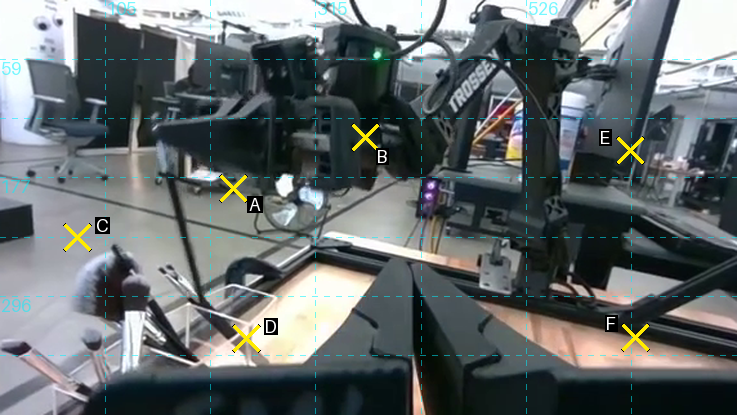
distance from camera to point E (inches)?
31.9 inches

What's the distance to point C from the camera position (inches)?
105.4 inches

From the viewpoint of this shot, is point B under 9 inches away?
no

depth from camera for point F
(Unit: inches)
23.1 inches

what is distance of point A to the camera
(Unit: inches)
163.2 inches

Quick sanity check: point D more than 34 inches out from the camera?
no

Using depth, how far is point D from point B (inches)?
8.5 inches

